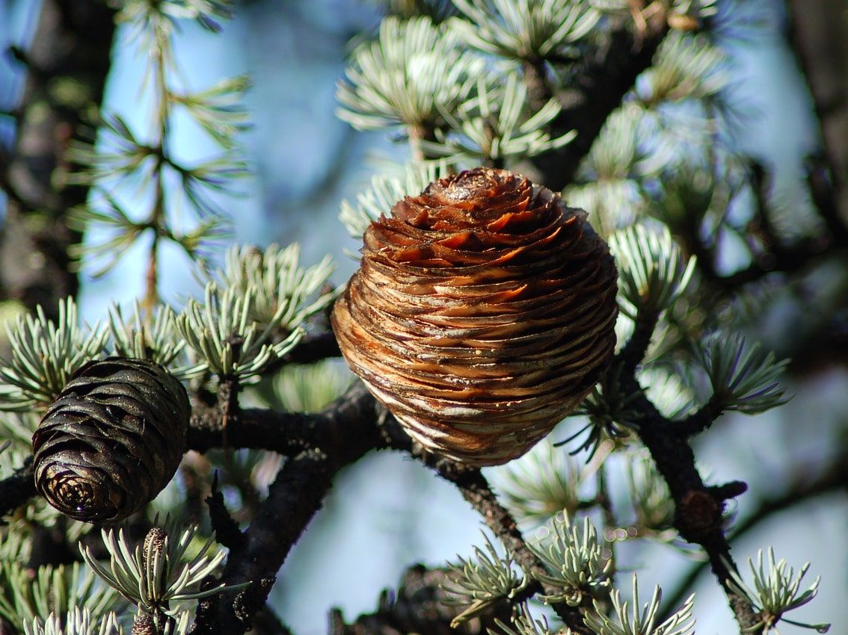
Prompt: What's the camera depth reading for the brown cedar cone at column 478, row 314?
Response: 10.9 inches

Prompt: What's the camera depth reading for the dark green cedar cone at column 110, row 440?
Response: 11.0 inches

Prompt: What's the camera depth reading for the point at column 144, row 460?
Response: 11.1 inches

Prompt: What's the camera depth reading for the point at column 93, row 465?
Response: 10.9 inches

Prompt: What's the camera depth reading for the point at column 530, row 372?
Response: 11.0 inches

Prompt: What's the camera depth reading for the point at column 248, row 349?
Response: 12.1 inches

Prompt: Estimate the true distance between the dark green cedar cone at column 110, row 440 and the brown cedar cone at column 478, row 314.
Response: 3.3 inches

